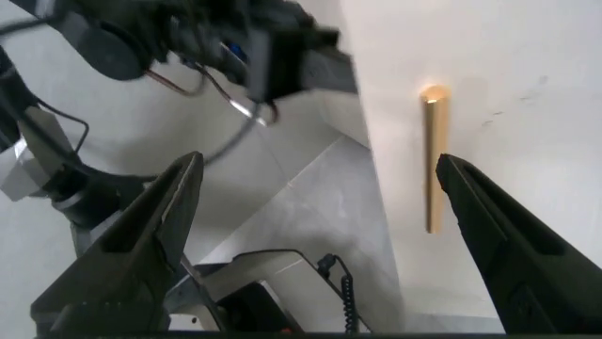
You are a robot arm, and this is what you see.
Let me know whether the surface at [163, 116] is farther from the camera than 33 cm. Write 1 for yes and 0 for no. 1
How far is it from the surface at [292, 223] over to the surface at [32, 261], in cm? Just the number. 63.3
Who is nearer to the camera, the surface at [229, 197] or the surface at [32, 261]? surface at [32, 261]
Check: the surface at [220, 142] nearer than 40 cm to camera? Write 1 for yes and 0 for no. 0
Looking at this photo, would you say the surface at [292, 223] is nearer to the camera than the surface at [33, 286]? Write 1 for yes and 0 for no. 0
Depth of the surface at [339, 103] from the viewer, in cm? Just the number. 84.8
